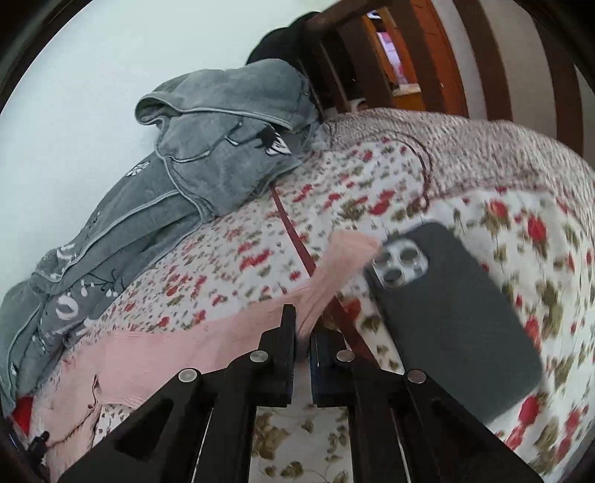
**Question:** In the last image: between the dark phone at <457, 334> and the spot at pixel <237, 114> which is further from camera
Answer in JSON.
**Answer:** {"result": "spot at pixel <237, 114>"}

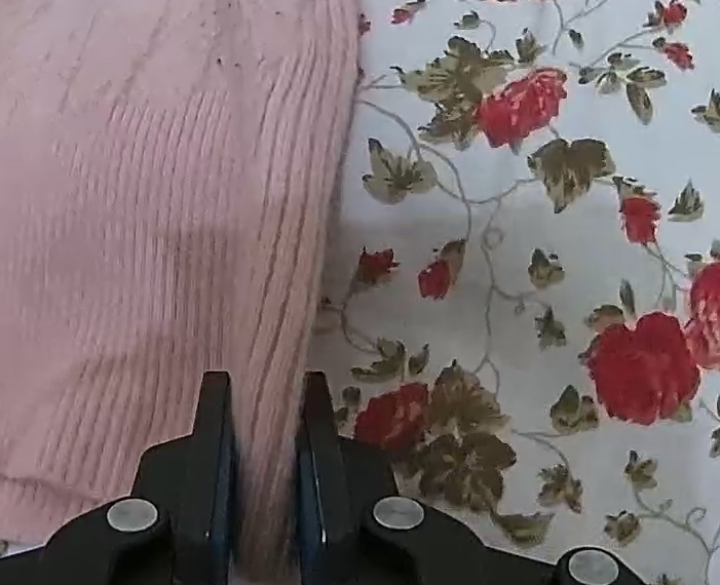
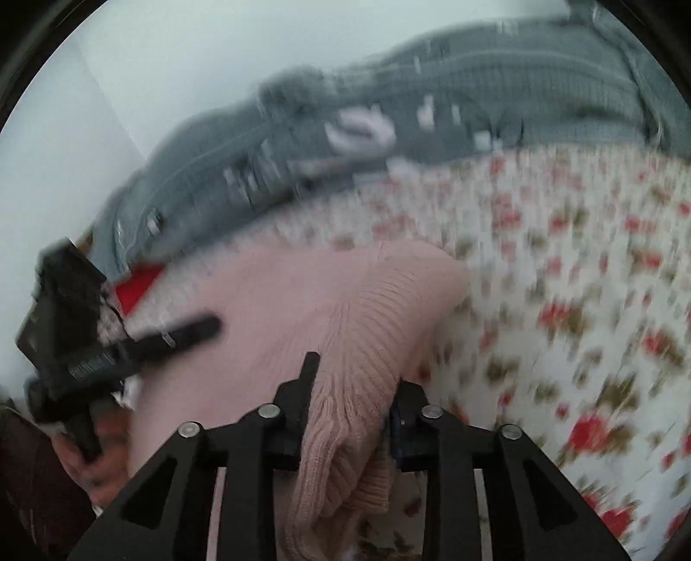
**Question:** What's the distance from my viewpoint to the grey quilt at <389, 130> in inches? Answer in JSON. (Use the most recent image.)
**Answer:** {"result_in": 11.8}

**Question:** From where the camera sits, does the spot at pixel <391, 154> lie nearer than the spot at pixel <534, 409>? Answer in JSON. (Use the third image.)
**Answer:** {"result": false}

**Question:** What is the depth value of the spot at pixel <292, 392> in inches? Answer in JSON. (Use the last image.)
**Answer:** {"result_in": 3.6}

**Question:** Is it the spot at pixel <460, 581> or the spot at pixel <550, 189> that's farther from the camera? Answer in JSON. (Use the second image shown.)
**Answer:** {"result": "spot at pixel <550, 189>"}

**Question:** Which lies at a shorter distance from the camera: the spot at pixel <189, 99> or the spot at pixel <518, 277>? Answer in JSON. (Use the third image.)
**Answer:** {"result": "spot at pixel <518, 277>"}

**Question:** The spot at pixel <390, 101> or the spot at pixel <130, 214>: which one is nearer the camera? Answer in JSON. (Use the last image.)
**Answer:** {"result": "spot at pixel <390, 101>"}

